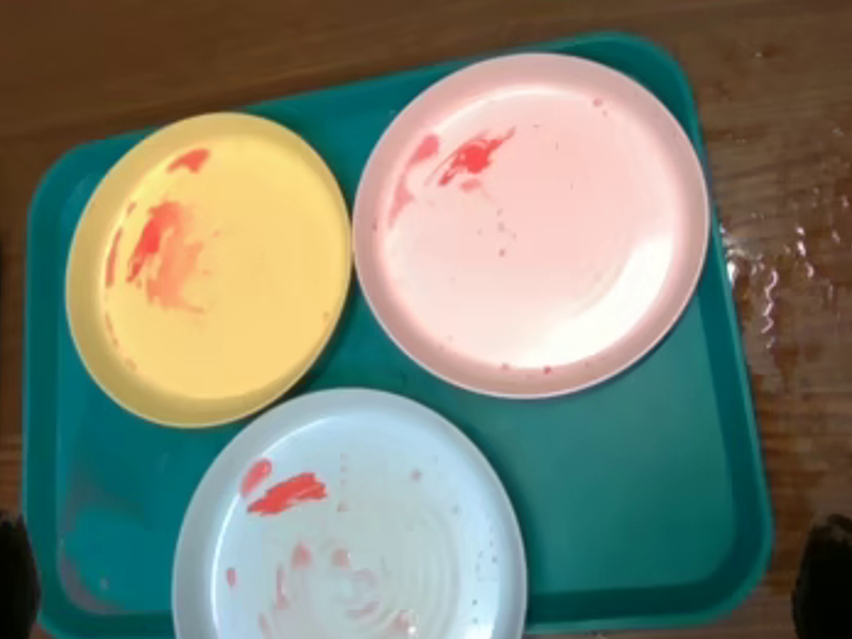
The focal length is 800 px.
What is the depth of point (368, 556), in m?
0.410
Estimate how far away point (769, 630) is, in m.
0.365
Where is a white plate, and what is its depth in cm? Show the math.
Location: (351, 564)
Endpoints: (177, 548), (522, 548)
Size in pixels = 522 − 177 = 345 px
Actual size ≈ 18.4 cm
Depth = focal length × actual size / size in pixels = 800 × 18.4 / 345 = 42.7 cm
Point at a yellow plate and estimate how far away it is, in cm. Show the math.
Location: (209, 268)
Endpoints: (208, 116), (208, 424)
Size in pixels = 424 − 116 = 308 px
Actual size ≈ 18.6 cm
Depth = focal length × actual size / size in pixels = 800 × 18.6 / 308 = 48.3 cm
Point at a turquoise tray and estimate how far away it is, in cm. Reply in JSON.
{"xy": [627, 459], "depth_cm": 39.6}
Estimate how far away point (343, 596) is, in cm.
40.7
